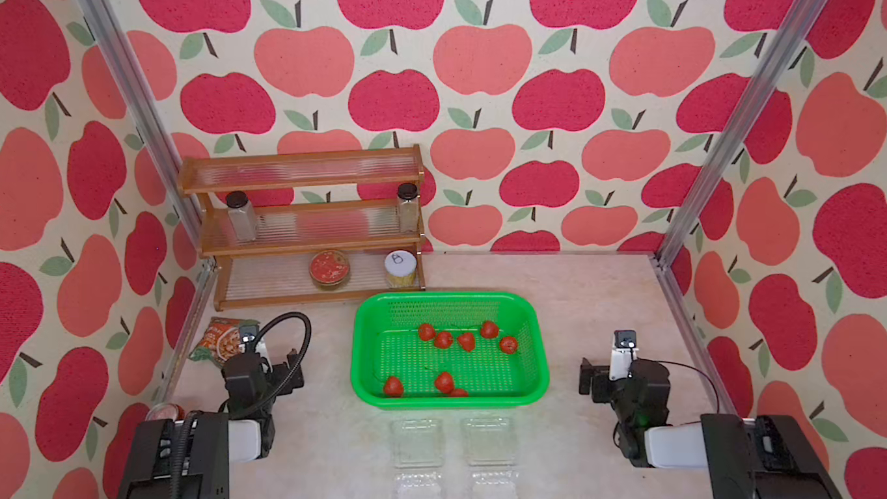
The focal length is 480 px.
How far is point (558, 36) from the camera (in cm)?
88.4
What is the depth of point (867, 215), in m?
0.714
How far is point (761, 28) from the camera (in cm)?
85.4
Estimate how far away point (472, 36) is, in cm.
88.5
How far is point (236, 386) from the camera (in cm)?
73.4
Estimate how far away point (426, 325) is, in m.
1.058
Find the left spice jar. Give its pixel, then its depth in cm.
(239, 204), 98.4 cm
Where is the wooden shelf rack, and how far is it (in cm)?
(278, 228), 116.8 cm
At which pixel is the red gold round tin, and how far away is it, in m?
(329, 269), 1.138 m
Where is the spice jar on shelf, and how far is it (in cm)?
(408, 200), 100.2 cm
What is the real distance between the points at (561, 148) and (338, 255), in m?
0.570
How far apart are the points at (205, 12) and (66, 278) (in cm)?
51.4
